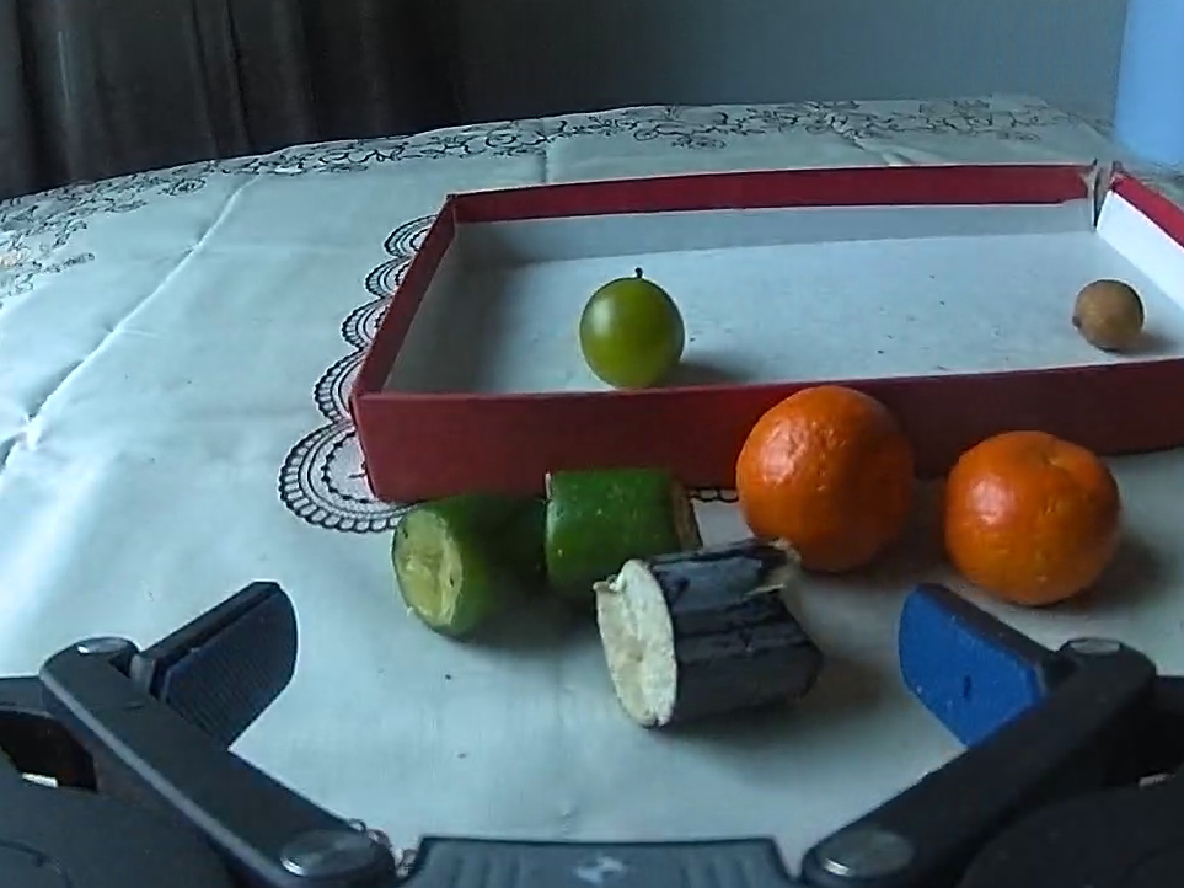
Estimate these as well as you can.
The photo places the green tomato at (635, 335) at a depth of 28.3 centimetres.
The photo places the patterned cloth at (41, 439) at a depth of 29.4 centimetres.
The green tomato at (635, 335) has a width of 3.4 centimetres.
